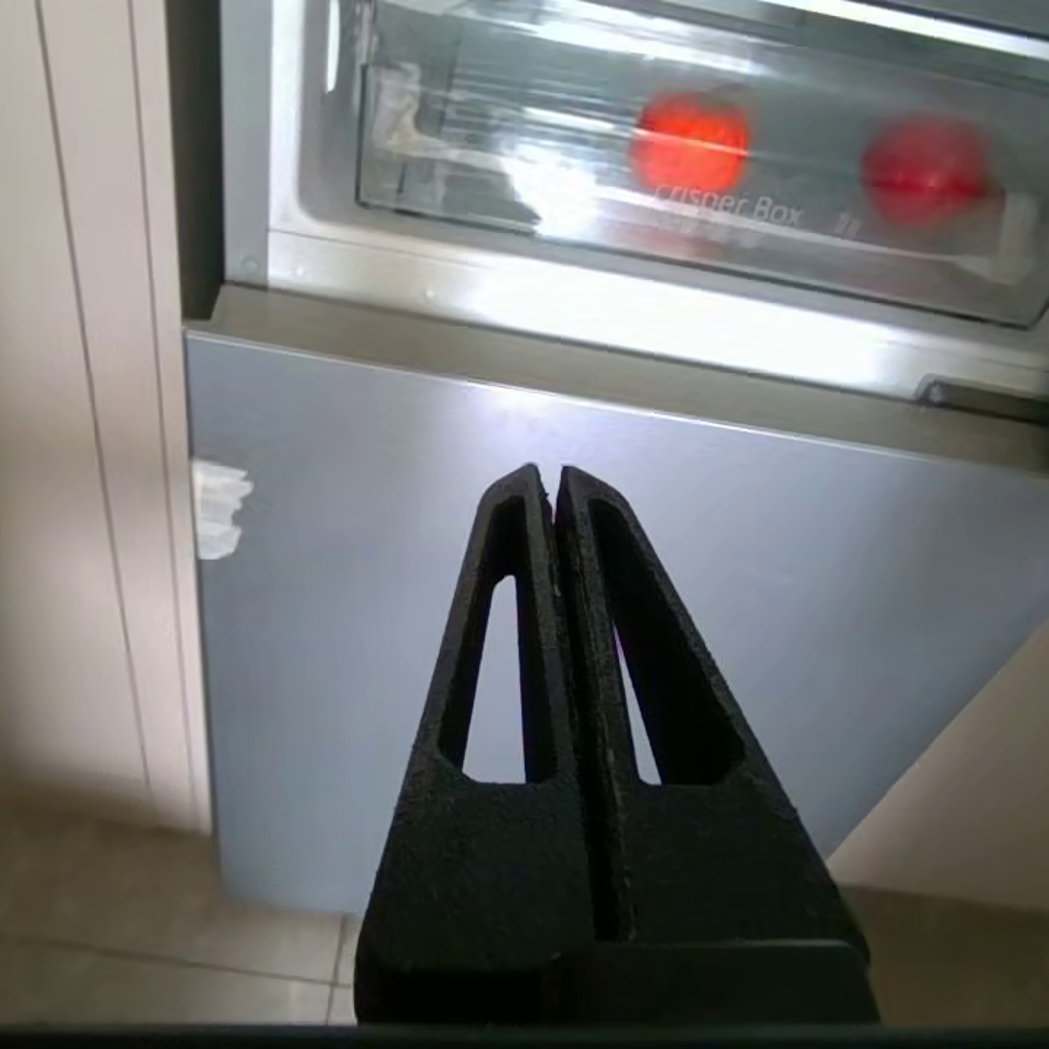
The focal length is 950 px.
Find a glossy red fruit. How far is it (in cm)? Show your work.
Pixel: (927, 163)
Edges: (903, 121), (951, 217)
Size in pixels = √((951 − 903)² + (217 − 121)²) = 107 px
Actual size ≈ 6.8 cm
Distance from the camera = focal length × actual size / size in pixels = 950 × 6.8 / 107 = 60.4 cm
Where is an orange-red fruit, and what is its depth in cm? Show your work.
Pixel: (691, 144)
Edges: (636, 136), (746, 158)
Size in pixels = √((746 − 636)² + (158 − 136)²) = 112 px
Actual size ≈ 6.8 cm
Distance from the camera = focal length × actual size / size in pixels = 950 × 6.8 / 112 = 57.7 cm
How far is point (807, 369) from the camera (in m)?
0.646
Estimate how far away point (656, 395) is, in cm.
60.8
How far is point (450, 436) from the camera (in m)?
0.622
